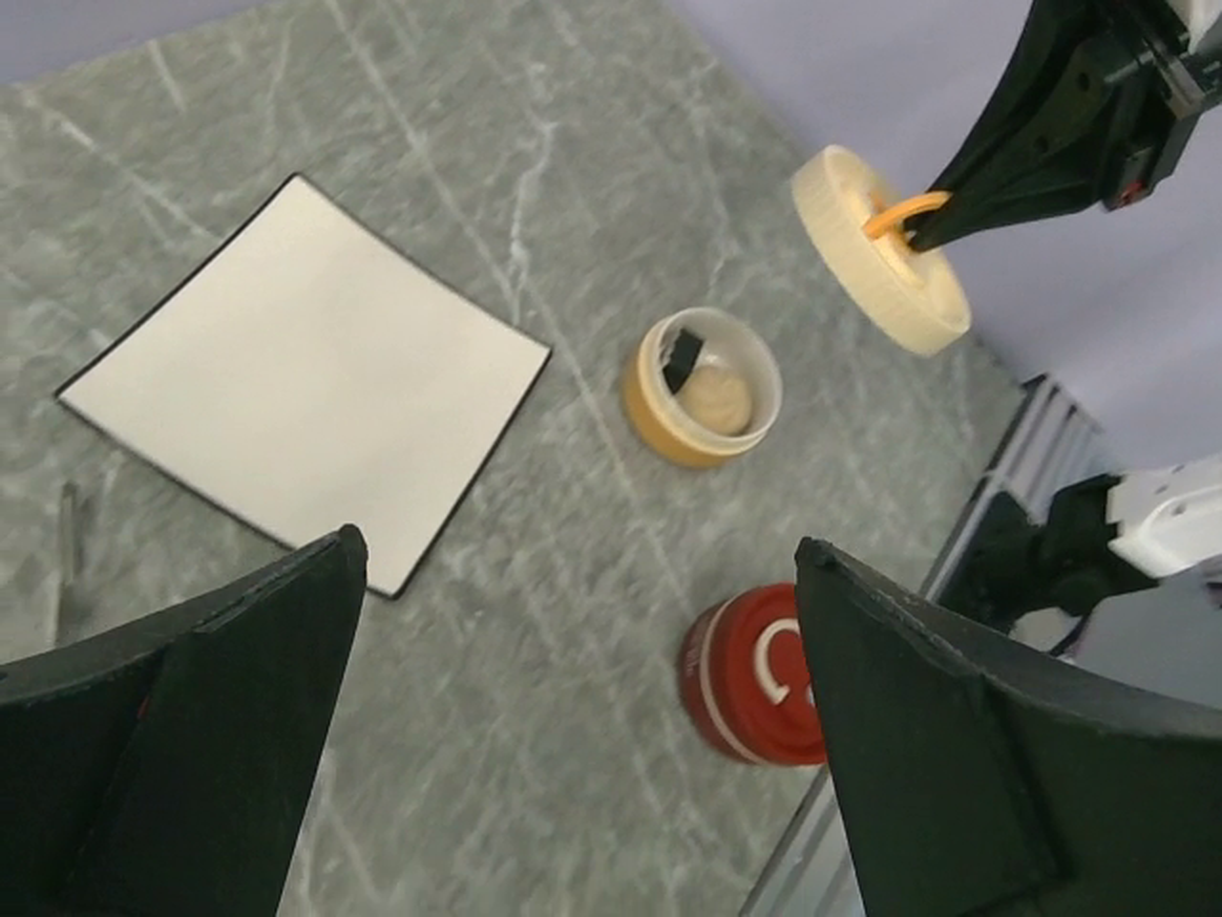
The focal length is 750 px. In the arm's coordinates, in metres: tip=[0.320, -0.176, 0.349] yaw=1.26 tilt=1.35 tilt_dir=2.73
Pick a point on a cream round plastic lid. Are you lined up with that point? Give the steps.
Cream round plastic lid: pixel (909, 295)
Spot straight below the gripper: (366, 721)
Error right in the picture ≈ 0.173 m
Error up in the picture ≈ 0.159 m
Picture right, in the arm's axes = (cos(yaw), sin(yaw)) = (cos(1.26), sin(1.26)) = (0.306, 0.952)
Picture up, in the arm's axes = (-sin(yaw), cos(yaw)) = (-0.952, 0.306)
Move = error right × picture right + error up × picture up = 0.173 × (0.306, 0.952) + 0.159 × (-0.952, 0.306) = (-0.098, 0.213) m
Goal = tip + move = (0.320, -0.176) + (-0.098, 0.213) = (0.222, 0.037) m
Distance to move = √((-0.098)² + 0.213²) = 0.234 m
Lined up (within 0.02 m)? 0.234 ≥ 0.02, so no
